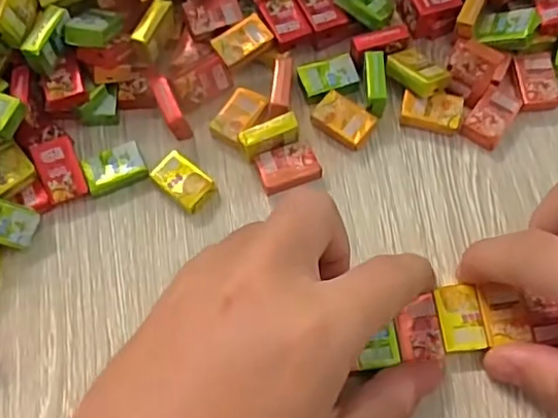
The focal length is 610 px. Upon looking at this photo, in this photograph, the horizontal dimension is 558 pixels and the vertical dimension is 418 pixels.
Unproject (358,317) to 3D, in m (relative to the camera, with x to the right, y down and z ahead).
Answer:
(0.024, 0.033, 0.183)

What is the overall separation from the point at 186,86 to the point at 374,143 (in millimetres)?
88

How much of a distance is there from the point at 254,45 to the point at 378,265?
126mm

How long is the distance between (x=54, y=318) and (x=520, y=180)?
0.671ft

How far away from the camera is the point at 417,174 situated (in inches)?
10.40

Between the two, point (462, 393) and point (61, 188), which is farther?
point (61, 188)

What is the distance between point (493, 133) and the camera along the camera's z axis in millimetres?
260

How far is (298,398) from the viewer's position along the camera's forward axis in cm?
17.1

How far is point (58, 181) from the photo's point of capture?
25.8 centimetres

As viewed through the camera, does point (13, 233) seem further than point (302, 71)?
No

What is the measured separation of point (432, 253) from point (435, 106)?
66 mm

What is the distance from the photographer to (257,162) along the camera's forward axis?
0.857 feet

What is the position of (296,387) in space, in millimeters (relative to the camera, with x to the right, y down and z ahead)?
(5, 51, 172)

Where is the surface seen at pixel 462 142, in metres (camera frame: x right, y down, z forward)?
(0.081, -0.030, 0.268)

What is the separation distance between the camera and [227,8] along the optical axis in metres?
0.280

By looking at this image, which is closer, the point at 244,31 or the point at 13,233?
the point at 13,233

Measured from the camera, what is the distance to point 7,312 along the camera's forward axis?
0.249 metres

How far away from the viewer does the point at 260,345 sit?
17.3 cm

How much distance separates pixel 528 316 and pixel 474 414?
1.65 inches

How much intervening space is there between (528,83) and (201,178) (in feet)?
0.497

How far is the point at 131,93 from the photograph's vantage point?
10.91 inches
